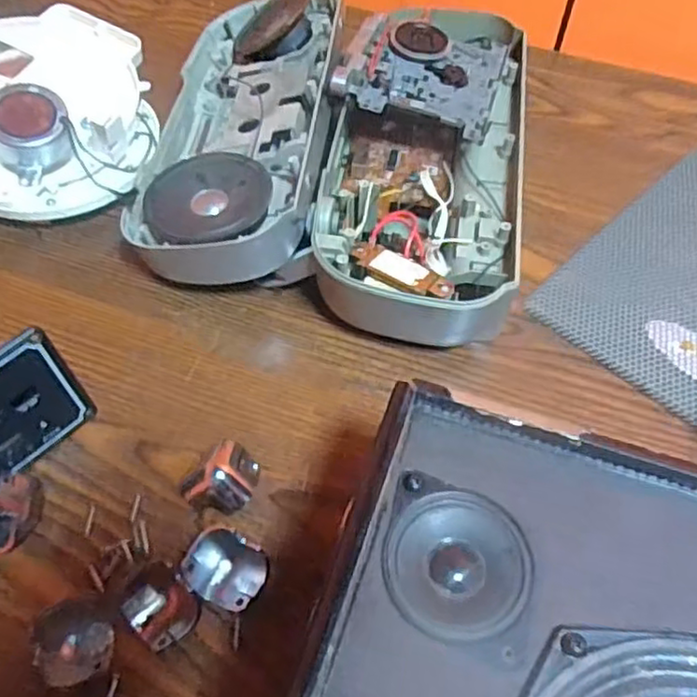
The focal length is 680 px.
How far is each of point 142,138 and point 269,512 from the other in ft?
0.882

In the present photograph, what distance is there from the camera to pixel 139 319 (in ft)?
1.296

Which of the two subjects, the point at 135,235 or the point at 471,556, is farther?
the point at 135,235

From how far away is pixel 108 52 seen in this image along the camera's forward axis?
0.459 meters

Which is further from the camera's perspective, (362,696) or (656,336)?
(656,336)

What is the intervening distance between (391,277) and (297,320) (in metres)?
0.067

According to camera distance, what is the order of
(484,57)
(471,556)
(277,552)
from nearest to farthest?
1. (471,556)
2. (277,552)
3. (484,57)

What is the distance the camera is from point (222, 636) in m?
0.299

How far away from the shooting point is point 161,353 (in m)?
0.384

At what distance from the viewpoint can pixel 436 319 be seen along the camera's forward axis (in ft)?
1.199

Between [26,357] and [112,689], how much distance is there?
5.99 inches

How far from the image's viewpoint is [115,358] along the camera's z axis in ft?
1.247

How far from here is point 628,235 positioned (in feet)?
1.447

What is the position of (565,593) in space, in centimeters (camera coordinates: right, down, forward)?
(7.3, 8.2, 22.6)

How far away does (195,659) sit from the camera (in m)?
0.294

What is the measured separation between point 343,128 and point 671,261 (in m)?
0.226

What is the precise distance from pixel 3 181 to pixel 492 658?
379mm

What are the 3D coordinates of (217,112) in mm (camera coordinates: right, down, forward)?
(-95, -171, 490)

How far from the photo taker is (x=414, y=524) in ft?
0.789

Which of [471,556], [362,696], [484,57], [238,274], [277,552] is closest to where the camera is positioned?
[362,696]

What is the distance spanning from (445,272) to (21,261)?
10.17 inches

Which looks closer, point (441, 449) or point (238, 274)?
point (441, 449)

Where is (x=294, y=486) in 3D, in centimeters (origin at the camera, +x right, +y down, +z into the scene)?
(-2.7, 7.0, 34.2)
